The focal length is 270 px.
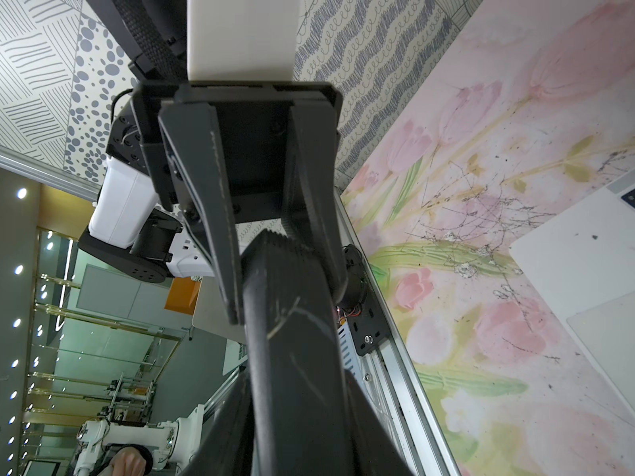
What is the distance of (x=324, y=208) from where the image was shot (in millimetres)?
102

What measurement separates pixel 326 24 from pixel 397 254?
0.421 metres

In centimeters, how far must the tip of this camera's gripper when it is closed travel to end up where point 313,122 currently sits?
10.0

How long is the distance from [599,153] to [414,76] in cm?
39.7

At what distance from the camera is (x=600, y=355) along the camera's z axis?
0.811 feet

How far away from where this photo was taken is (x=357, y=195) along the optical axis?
24.33 inches

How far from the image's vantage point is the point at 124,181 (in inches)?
9.92

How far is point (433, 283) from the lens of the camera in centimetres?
39.6

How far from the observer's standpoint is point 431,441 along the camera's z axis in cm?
33.1

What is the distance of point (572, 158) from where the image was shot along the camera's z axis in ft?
1.026

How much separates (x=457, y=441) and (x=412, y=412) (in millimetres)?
58

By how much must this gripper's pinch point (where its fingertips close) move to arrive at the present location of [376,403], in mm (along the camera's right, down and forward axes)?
(92, 174, 305)

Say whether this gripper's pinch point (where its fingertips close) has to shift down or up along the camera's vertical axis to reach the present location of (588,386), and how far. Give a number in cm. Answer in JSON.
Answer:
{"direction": "down", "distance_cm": 6.8}

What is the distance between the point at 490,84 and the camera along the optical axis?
1.397 feet

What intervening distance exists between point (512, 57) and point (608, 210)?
259 mm

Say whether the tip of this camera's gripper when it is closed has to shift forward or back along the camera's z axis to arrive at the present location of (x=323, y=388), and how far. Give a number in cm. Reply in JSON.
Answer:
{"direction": "back", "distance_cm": 2.3}

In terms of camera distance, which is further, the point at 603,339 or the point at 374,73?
the point at 374,73

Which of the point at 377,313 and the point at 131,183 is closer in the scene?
the point at 131,183

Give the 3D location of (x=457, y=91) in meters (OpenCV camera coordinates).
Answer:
(0.235, -0.233, 0.474)

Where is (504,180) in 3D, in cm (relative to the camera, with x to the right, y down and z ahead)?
(23.4, -6.9, 36.2)

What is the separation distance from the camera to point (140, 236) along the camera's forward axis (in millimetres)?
377

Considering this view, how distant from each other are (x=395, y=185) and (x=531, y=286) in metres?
0.276

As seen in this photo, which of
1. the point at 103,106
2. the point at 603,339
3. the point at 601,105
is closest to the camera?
the point at 603,339

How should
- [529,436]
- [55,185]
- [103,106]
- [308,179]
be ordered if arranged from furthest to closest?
[55,185] → [103,106] → [529,436] → [308,179]

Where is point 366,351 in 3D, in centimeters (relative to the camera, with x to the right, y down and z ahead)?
(7.6, 16.8, 43.8)

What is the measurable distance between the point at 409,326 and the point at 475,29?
0.484 m

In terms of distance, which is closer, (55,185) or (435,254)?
(435,254)
